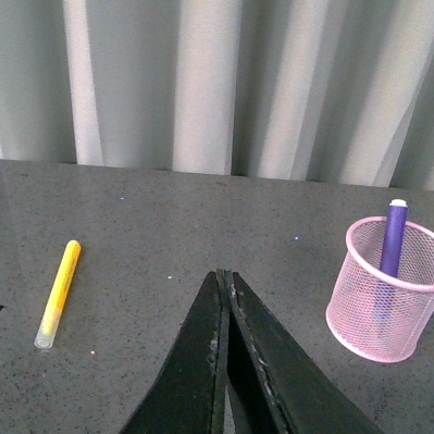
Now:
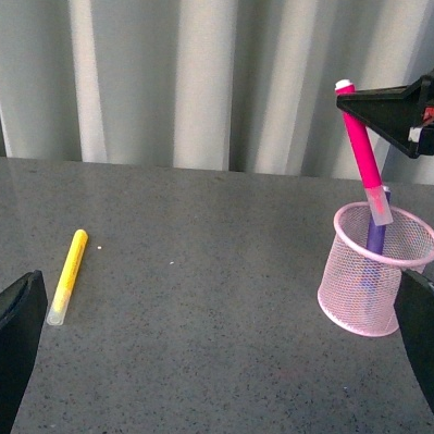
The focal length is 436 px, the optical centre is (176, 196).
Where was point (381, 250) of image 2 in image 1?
[396, 271]
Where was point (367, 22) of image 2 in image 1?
[379, 20]
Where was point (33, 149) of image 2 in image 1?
[25, 150]
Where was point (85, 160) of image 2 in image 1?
[80, 163]
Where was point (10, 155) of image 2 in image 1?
[1, 156]
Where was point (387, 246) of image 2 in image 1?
[404, 266]
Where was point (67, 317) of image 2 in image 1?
[57, 338]
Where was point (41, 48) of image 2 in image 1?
[34, 45]
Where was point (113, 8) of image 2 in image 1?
[110, 3]
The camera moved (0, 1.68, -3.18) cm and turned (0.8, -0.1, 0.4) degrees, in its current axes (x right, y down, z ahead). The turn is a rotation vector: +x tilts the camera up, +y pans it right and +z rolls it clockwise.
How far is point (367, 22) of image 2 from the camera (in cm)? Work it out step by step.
In image 1: (379, 20)
Lens distortion: small
With the camera's turn undone = (379, 20) rotated by (-0.8, 0.1, -0.4) degrees = (378, 25)
Disparity in x = 378 - 367 = 11 px
Pixels from centre = 378 - 176 = 202 px
Depth = (focal length * move right - pixels from centre * move ahead) / disparity = (436 * 0 - 202 * (-3.18)) / 11 = (0 - (-642.36)) / 11 = 642.36 / 11 = 58.4 cm
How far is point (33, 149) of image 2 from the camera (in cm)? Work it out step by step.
In image 1: (25, 150)
Lens distortion: small
With the camera's turn undone = (25, 150) rotated by (-0.8, 0.1, -0.4) degrees = (26, 157)
Disparity in y = 157 - 149 = 8 px, too small to triangulate
Depth ≈ 68.8 cm
